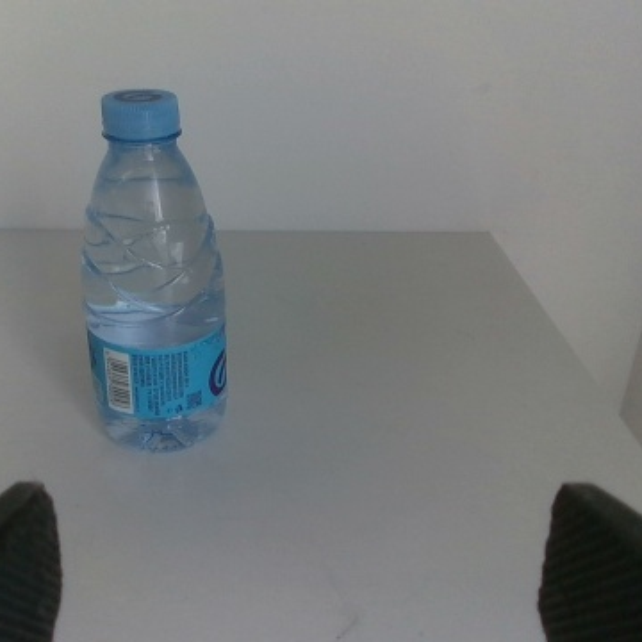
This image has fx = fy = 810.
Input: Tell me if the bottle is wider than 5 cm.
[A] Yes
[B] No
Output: A
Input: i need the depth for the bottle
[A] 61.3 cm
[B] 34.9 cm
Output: B
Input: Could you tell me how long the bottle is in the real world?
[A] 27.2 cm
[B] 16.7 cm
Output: B
